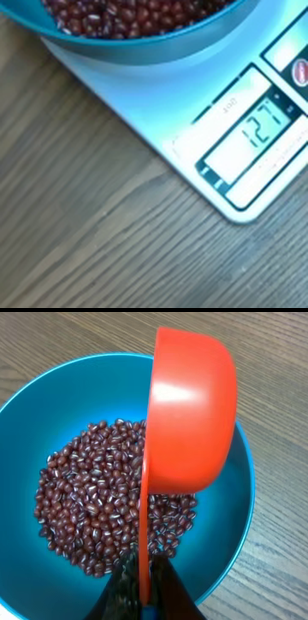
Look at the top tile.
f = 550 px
Estimate the distance from the camera to pixel (89, 12). [centimetres]
Maybe 30.4 centimetres.
Give me the depth of pixel (244, 232). [centimetres]
Depth: 31.4 centimetres.
What's the range from the camera to the display near (261, 131)? [centimetres]
About 31.0 centimetres from the camera.
